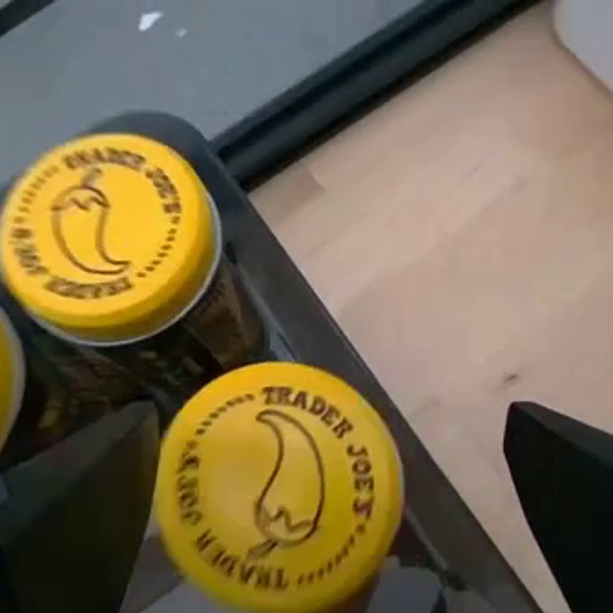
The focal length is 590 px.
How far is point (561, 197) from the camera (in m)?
0.236
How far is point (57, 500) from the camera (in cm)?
6.8
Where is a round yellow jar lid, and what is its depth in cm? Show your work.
Pixel: (110, 238)
Edges: (32, 313), (185, 161)
Span in pixels = √((185 − 32)² + (313 − 161)²) = 216 px
Physical span ≈ 4.6 cm
Distance = focal length × physical span ÷ span in pixels = 590 × 4.6 ÷ 216 = 12.6 cm
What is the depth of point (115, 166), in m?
0.132
